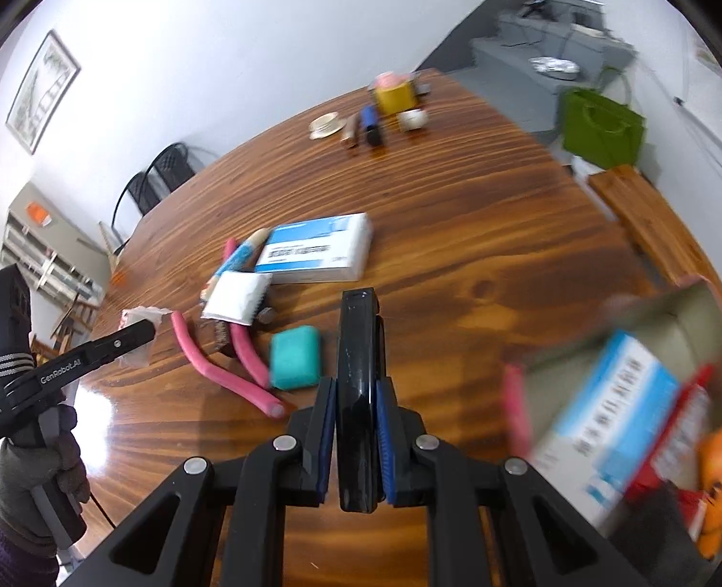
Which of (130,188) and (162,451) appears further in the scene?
(130,188)

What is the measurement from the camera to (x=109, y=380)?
0.365 m

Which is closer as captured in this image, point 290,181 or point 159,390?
point 159,390

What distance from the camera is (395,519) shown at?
150 mm

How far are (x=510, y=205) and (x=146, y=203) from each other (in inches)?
93.20

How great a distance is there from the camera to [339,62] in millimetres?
1331

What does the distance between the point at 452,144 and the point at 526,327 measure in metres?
0.260

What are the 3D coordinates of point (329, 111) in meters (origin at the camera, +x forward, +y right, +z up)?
(0.550, -0.065, 0.394)

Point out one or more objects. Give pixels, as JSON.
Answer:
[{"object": "blue-and-white box", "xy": [614, 415]}, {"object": "green bag", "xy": [599, 127]}, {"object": "container", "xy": [673, 335]}]

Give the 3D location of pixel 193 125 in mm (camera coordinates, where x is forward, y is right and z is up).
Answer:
(1519, -1101, 1149)

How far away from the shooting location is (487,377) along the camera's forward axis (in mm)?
182

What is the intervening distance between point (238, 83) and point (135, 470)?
76.32 inches

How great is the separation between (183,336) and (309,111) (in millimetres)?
578

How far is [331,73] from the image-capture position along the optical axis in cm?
138.6

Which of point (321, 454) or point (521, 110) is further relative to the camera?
point (521, 110)

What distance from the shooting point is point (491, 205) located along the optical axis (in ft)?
0.850

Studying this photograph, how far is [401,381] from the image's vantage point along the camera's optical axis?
20.3 cm

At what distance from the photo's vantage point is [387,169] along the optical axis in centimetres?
34.9
